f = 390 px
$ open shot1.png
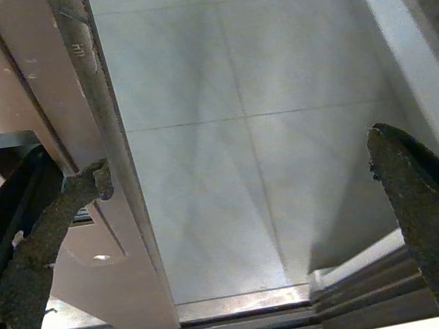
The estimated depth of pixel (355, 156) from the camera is 1.35 m.
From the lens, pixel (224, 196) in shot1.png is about 1.27 m away.
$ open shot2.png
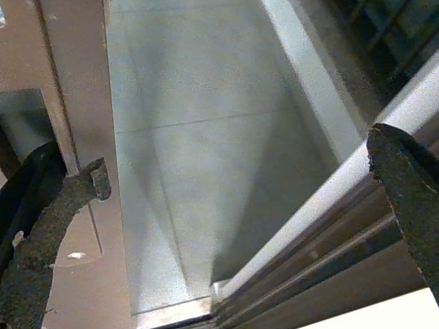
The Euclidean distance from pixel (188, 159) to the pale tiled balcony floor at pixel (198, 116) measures 0.18 m.
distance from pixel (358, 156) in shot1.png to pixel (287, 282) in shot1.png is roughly 0.50 m
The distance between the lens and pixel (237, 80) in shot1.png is 1.45 m.
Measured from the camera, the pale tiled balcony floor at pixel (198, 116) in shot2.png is 1.40 m away.
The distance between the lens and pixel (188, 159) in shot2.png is 1.33 m.
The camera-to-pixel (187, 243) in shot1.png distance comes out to 1.21 m.
